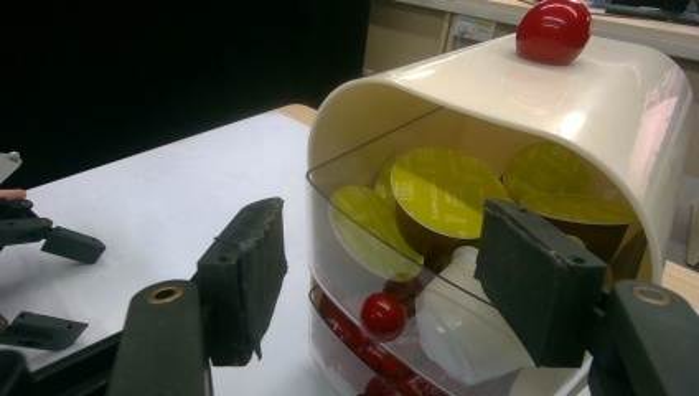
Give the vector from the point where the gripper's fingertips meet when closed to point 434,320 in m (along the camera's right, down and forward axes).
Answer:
(0.023, 0.039, 0.021)

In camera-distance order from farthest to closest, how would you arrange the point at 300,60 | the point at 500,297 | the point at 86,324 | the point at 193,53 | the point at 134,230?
the point at 300,60 → the point at 193,53 → the point at 134,230 → the point at 86,324 → the point at 500,297

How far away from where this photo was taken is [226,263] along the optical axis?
0.068 m

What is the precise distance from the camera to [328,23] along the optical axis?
4.226ft

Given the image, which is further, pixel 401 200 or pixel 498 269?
pixel 401 200

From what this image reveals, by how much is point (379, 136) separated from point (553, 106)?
3.69 inches

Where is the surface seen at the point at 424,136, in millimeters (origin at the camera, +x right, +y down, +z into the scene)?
(47, -38, 221)

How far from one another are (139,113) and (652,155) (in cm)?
103.2

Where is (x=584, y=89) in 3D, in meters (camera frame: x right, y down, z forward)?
(0.078, -0.036, 0.118)

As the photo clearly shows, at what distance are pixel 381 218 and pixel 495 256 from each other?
0.309 ft

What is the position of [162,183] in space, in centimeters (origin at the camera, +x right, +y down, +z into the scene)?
(-21.8, -1.6, 41.8)

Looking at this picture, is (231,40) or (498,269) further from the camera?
(231,40)

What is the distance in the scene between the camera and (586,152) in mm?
85

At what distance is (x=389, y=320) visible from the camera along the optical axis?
0.126 meters

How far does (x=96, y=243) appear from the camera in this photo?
0.309 meters

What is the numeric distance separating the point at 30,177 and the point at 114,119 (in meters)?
0.213

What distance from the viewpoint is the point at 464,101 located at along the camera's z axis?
104mm

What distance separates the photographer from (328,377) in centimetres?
22.3

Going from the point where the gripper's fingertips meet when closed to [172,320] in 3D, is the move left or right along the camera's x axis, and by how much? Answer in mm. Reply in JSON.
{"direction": "left", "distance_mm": 38}

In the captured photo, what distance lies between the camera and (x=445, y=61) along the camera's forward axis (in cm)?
13.7

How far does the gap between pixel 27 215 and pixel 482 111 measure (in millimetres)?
353

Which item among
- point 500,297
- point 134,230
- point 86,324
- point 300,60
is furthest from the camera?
point 300,60

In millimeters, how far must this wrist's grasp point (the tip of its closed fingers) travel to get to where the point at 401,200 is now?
66

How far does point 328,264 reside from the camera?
6.57 inches

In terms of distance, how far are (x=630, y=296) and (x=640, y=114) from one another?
7.9 centimetres

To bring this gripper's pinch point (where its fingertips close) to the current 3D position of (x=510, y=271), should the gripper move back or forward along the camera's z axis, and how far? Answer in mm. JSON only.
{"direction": "back", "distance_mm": 30}

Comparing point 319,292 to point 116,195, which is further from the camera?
point 116,195
